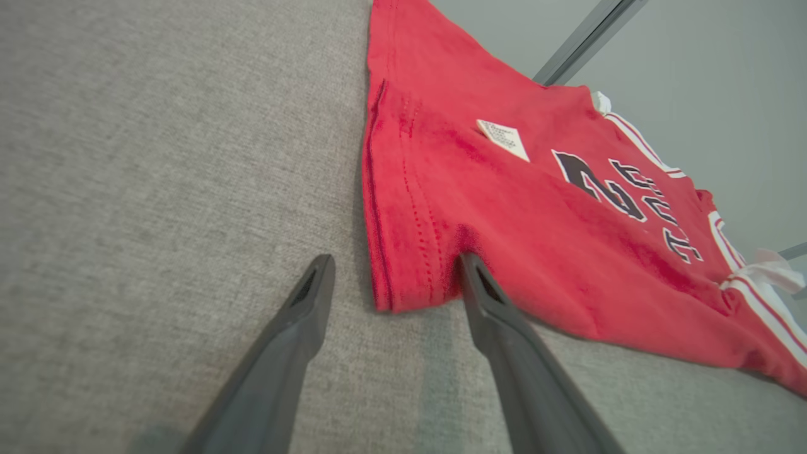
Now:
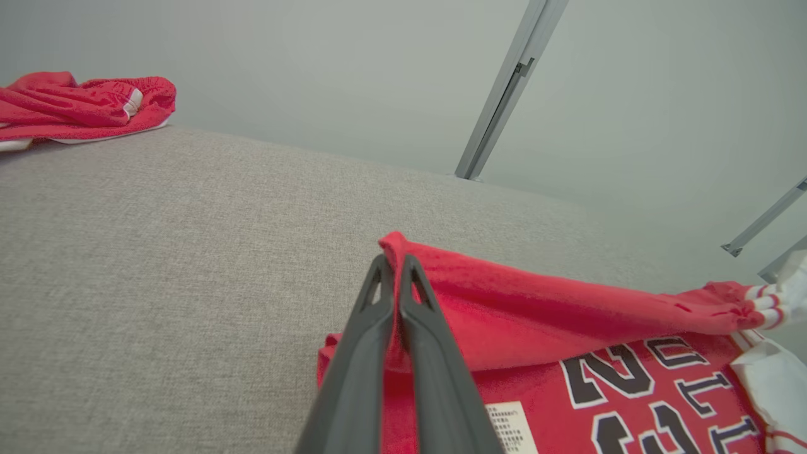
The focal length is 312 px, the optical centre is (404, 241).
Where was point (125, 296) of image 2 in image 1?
[170, 45]
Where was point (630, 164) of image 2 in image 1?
[702, 145]
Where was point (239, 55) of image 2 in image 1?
out of view
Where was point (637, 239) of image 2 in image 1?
hidden
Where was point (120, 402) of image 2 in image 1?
[152, 154]
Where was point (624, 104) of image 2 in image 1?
[729, 73]
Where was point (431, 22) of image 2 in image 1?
out of view
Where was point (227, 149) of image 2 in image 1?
out of view
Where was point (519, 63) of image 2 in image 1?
out of view
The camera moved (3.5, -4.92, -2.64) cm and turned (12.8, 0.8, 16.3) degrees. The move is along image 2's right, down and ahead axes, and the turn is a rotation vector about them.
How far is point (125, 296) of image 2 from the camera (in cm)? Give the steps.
In image 1: (170, 45)
Lens distortion: too large to triangulate
Depth: about 15.5 cm
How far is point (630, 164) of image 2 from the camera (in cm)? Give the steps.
In image 1: (702, 145)
Lens distortion: too large to triangulate
Depth: about 76.4 cm
